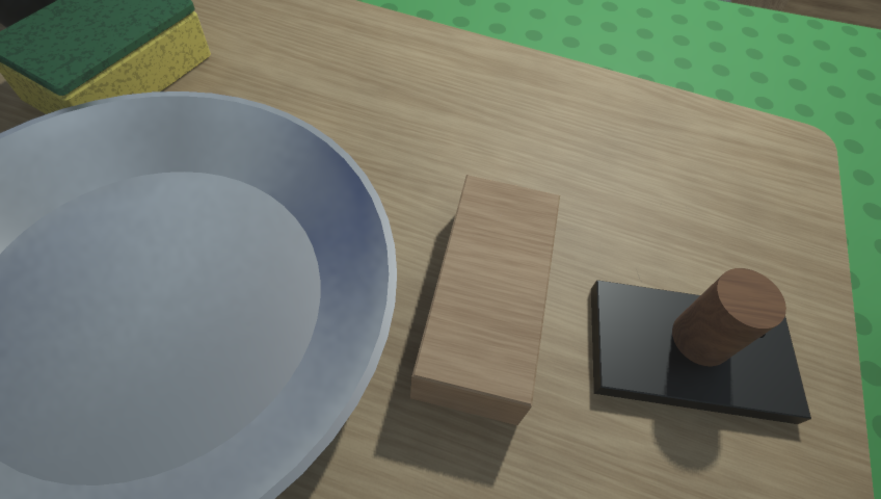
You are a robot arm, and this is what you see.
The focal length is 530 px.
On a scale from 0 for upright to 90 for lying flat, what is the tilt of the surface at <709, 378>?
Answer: 90 deg.
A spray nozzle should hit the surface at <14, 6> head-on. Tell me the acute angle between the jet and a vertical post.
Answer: 77 deg.
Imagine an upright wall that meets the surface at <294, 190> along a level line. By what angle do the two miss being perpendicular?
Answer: 33 deg.
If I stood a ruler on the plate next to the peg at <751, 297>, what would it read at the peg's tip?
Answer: 3.9 cm.
